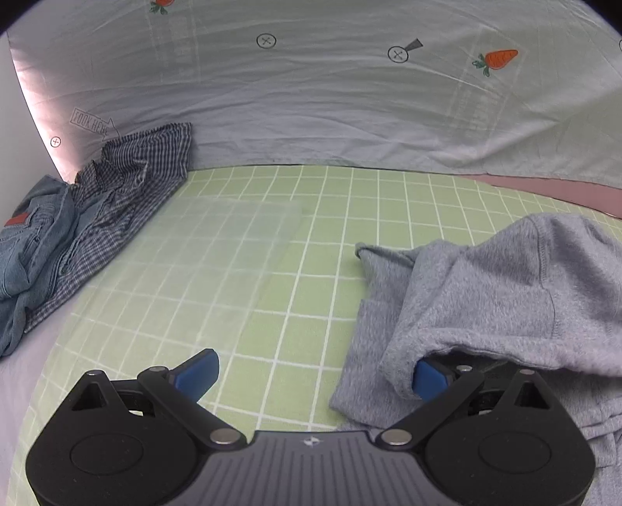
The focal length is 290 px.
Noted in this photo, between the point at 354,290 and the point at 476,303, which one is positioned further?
the point at 354,290

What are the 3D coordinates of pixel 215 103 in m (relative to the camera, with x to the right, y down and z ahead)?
(-0.159, -0.303, 0.401)

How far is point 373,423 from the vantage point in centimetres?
17.0

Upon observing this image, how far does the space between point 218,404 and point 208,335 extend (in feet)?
0.220

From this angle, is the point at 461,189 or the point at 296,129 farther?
the point at 296,129

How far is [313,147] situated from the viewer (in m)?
0.415

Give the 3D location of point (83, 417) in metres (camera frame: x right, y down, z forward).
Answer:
(-0.061, 0.036, 0.054)

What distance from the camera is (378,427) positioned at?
0.170 metres

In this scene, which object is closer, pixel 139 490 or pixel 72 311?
pixel 139 490

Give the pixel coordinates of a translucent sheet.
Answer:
(226, 249)

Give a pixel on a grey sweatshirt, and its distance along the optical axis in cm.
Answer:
[486,296], 18.0 cm

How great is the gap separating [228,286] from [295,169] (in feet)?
0.752

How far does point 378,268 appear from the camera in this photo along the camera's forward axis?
0.797ft

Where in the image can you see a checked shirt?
(128, 187)

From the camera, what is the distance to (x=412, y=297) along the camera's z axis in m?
0.197

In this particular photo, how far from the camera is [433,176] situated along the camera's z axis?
38.5cm

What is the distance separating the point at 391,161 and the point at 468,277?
27.2cm

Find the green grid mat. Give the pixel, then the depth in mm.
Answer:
[311, 218], 342 mm

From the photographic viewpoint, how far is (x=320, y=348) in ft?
0.767

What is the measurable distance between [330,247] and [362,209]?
3.08 inches

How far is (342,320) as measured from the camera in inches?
9.82
